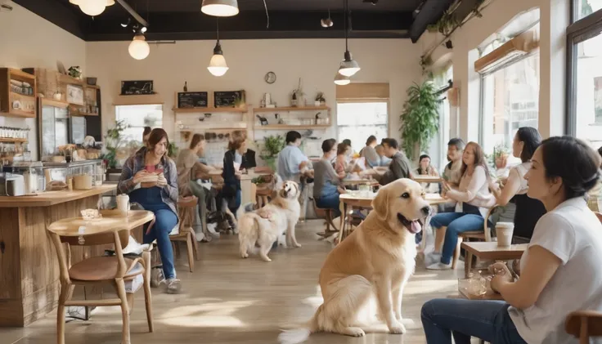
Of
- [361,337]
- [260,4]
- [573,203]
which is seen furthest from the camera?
[260,4]

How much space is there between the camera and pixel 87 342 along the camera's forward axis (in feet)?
10.9

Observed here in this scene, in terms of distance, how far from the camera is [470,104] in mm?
7168

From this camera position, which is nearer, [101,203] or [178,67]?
[101,203]

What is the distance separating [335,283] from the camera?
320cm

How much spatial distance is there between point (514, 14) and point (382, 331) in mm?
3785

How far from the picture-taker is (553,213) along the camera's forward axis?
1698mm

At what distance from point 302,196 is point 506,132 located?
3.63m

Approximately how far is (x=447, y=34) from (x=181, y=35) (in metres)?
5.03

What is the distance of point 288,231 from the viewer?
21.6 feet

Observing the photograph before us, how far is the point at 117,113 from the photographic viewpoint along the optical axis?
34.3ft

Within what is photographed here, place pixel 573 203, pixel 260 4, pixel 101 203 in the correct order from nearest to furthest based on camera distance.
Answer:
pixel 573 203
pixel 101 203
pixel 260 4

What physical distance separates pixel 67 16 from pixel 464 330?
9.46 meters

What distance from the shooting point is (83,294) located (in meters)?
4.29

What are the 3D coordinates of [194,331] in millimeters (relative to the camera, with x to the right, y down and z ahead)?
(-734, 1097, 3527)

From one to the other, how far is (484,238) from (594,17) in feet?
6.93

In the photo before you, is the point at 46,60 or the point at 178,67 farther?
the point at 178,67

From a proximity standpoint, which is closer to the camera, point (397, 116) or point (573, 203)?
point (573, 203)

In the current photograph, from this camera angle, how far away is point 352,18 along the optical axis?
10.0 meters

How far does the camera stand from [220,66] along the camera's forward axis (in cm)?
694

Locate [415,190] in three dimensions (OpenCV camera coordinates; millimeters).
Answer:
(716, 118, 3221)

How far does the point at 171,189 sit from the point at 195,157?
2181 millimetres

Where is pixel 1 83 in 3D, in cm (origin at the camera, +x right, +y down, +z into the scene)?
(-407, -120, 696)
